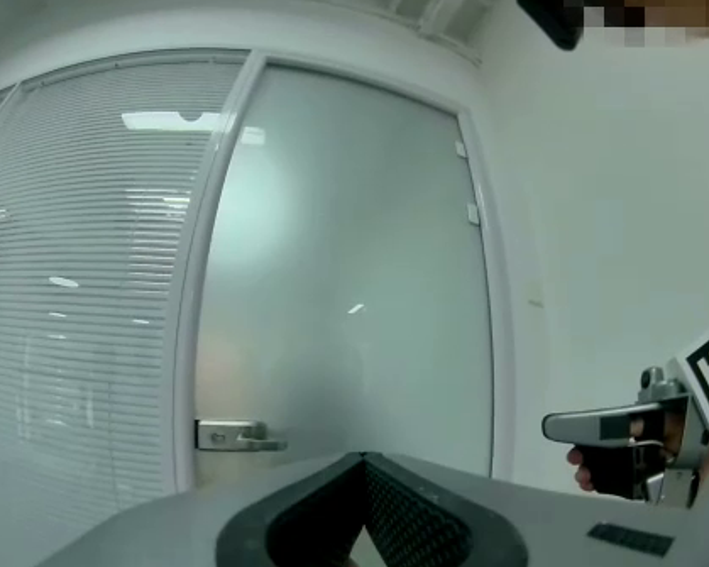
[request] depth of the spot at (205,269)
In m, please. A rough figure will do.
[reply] 0.56 meters
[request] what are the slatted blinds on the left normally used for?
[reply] they're for blocking light and giving some privacy.
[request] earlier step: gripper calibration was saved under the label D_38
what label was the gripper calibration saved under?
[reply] D_38
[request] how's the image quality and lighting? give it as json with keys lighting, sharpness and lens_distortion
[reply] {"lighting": "bright indoor light with reflections", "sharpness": "a bit soft", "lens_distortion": "strong fisheye"}
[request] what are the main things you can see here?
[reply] frosted glass door, window blinds, white wall, grippers, part of a hand
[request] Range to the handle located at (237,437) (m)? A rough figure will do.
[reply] 0.48 meters
